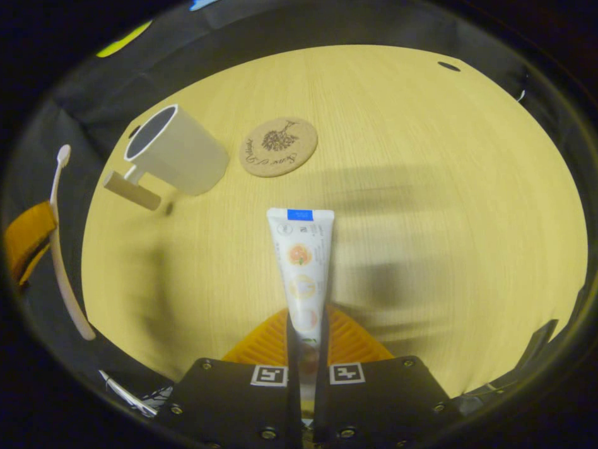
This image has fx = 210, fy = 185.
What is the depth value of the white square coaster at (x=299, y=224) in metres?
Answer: I'd need a view that shows the white square coaster, and this one doesn't.
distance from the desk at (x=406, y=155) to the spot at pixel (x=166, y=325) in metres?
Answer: My estimate is 0.355 meters.
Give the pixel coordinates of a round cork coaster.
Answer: (x=278, y=148)
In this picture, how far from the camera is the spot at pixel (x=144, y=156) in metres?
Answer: Close to 0.131 meters.
